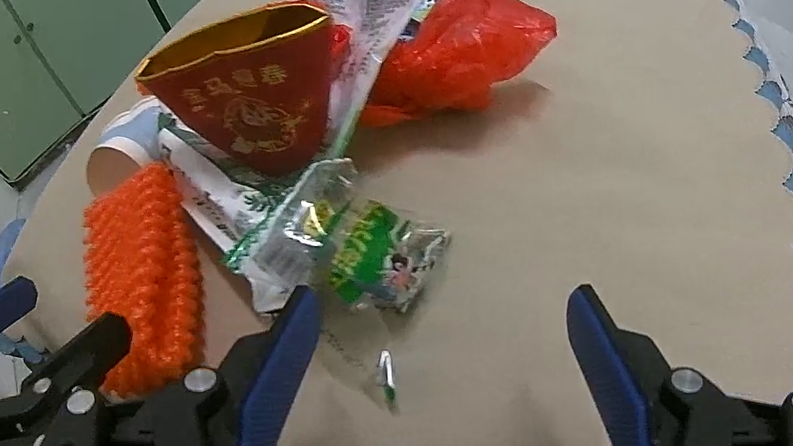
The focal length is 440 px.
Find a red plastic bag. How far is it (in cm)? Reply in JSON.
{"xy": [478, 37], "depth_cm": 20.7}
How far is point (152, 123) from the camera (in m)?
0.236
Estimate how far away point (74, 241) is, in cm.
23.4
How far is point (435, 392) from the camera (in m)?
0.159
